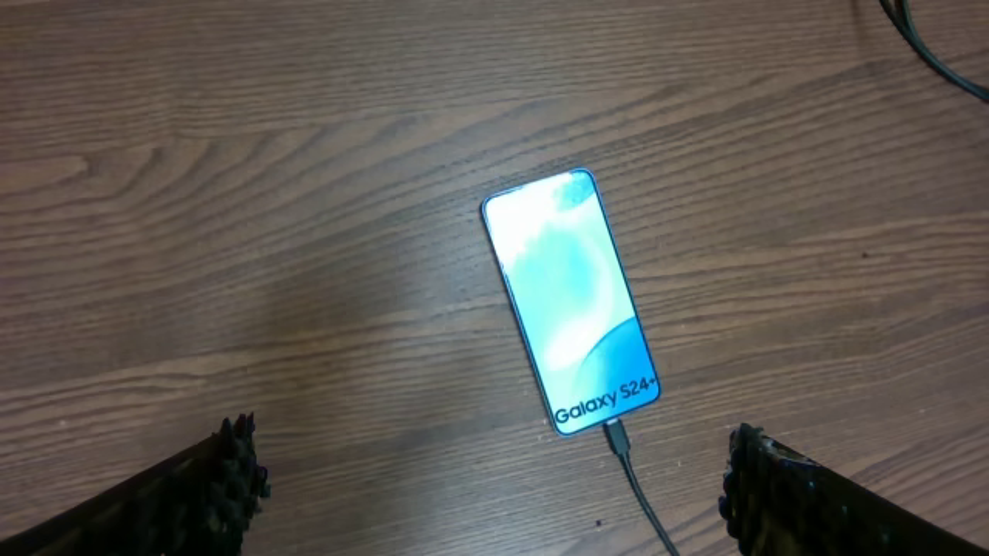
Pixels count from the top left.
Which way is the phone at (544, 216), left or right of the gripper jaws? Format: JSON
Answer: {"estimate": "right"}
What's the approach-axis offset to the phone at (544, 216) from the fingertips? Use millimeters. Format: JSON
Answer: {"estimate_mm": 230}
